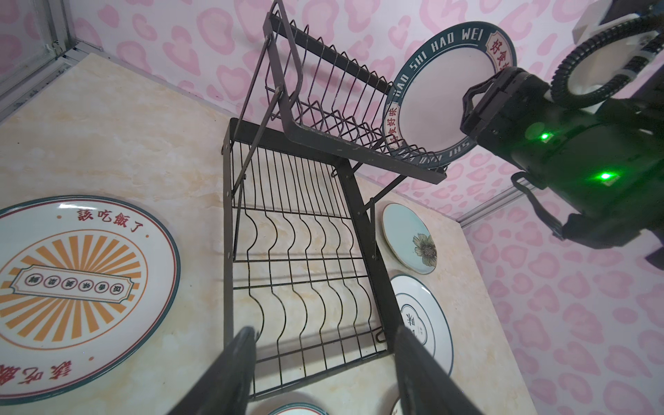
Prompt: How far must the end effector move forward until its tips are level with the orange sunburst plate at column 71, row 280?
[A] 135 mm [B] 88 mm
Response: A

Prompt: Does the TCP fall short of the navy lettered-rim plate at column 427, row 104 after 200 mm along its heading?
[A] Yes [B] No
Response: A

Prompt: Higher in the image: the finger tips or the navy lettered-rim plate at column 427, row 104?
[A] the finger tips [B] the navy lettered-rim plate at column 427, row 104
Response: B

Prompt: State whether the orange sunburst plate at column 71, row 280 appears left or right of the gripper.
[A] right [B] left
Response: B

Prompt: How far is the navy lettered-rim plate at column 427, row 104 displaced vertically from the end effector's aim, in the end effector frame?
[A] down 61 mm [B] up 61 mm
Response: B

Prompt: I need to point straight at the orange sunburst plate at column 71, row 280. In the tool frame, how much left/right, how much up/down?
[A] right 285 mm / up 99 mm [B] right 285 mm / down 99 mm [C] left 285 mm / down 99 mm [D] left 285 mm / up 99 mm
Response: C

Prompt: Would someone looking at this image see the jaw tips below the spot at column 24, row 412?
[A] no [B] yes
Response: A

